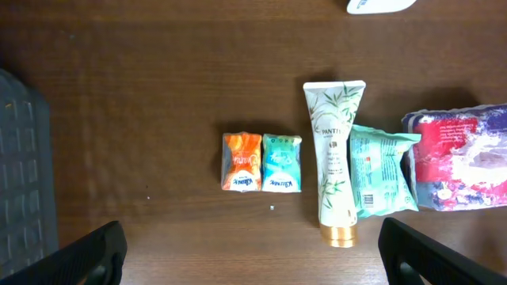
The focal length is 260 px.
Query: Longest side of the teal Kleenex pack @ [282, 161] — how long?
Result: 0.073m
Query: will need to grip the orange tissue pack @ [241, 161], how wide is it
Result: 0.050m
Query: I need the width of the teal Kleenex pack @ [282, 161].
Result: 0.048m
Query: How much does the orange tissue pack @ [241, 161] measure along its longest side?
Result: 0.076m
Query: Depth to the teal pouch @ [380, 174], please.
Result: 0.332m
Query: The teal Kleenex pack @ [282, 161] to the Pantene tube @ [335, 150], how far?
Result: 0.066m
Query: Depth to the orange tissue pack @ [241, 161], please.
Result: 0.329m
